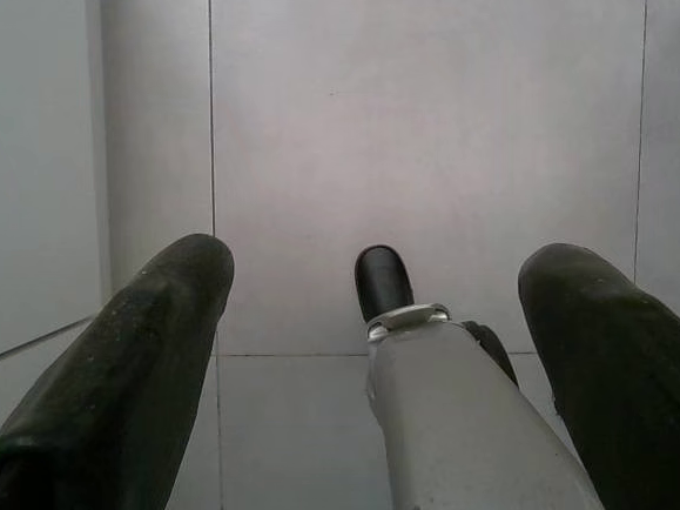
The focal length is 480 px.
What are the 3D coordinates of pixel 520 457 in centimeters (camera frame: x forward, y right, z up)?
(16.5, 6.2, -7.0)

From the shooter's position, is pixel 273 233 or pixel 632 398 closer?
pixel 632 398

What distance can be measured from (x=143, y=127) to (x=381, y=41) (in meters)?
0.328

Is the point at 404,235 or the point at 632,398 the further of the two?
the point at 404,235

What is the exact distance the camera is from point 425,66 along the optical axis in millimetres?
615

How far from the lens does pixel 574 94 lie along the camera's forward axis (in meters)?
0.621

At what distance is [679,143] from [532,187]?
0.679 ft

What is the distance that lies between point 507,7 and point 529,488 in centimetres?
62.5

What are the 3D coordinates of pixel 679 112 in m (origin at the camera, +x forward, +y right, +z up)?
(0.625, 0.451, 0.190)

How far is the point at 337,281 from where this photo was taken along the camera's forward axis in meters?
0.642

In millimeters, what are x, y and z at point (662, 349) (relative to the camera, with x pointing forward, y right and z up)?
(65, 44, -13)

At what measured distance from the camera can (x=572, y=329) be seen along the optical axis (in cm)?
8.1

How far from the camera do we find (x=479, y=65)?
61.5 cm

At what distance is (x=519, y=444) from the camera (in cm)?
17.3

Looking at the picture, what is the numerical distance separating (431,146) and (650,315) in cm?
58.0

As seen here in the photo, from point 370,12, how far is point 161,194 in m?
0.361

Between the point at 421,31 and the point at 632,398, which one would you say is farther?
the point at 421,31

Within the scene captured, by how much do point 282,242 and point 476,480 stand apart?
0.502m

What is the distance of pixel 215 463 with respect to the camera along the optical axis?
66.4 cm

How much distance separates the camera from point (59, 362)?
2.51 inches

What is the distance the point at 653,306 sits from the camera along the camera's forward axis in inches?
2.77
